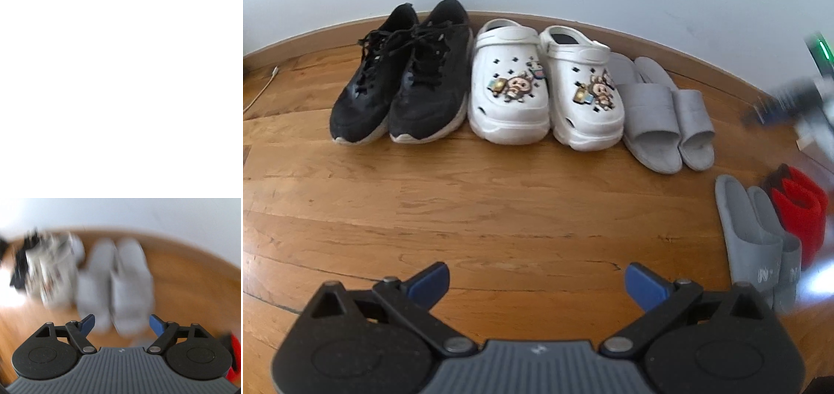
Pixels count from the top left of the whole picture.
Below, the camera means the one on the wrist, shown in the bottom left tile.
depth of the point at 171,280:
25 centimetres
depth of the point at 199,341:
6 centimetres
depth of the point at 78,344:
6 centimetres
